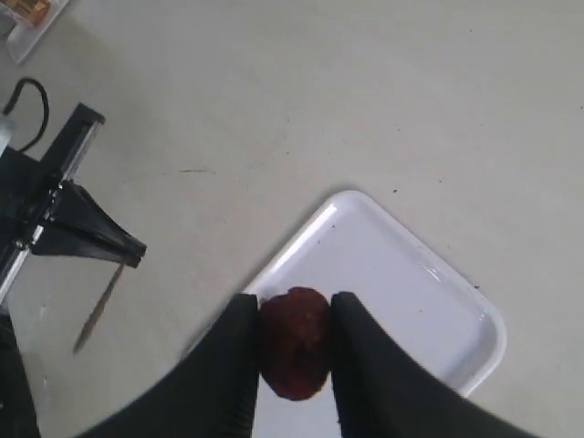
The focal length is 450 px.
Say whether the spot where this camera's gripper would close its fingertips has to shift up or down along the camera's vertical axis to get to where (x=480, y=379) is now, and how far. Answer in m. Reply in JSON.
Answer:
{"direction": "down", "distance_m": 0.088}

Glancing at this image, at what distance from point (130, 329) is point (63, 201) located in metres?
0.278

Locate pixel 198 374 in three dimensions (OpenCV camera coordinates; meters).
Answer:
(-0.016, 0.030, 0.079)

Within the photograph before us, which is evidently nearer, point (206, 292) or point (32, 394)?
point (206, 292)

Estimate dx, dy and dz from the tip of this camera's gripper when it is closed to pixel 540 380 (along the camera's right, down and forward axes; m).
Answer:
(0.161, 0.083, 0.175)

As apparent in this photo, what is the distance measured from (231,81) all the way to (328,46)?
0.484 ft

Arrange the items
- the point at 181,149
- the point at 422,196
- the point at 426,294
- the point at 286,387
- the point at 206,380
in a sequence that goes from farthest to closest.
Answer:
1. the point at 181,149
2. the point at 422,196
3. the point at 426,294
4. the point at 286,387
5. the point at 206,380

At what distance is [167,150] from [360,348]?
0.579m

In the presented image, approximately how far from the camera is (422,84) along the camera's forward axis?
1.454 feet

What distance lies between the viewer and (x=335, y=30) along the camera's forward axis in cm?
54.4

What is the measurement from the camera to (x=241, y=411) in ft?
0.288

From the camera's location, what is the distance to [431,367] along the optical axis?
1.093 ft

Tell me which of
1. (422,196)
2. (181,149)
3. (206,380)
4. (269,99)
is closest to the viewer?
(206,380)

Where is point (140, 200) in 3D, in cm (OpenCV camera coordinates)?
(-20.4, -0.1, 61.3)

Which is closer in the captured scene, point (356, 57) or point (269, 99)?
point (356, 57)

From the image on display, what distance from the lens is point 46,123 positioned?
2.836 feet

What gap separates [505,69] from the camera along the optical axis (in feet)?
1.320

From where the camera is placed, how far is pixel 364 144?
451mm

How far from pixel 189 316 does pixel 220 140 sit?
221 mm

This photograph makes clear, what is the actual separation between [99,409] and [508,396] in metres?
0.420

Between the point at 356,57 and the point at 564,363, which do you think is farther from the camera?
the point at 356,57

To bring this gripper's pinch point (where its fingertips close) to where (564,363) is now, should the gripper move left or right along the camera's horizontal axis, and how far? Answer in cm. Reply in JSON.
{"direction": "right", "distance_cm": 17.5}

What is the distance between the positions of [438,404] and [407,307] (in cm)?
30.4

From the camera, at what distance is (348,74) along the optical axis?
50.3 centimetres

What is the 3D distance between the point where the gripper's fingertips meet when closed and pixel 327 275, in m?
0.292

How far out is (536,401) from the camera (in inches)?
11.50

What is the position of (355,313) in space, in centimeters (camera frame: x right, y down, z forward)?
(1.5, 2.5, 10.2)
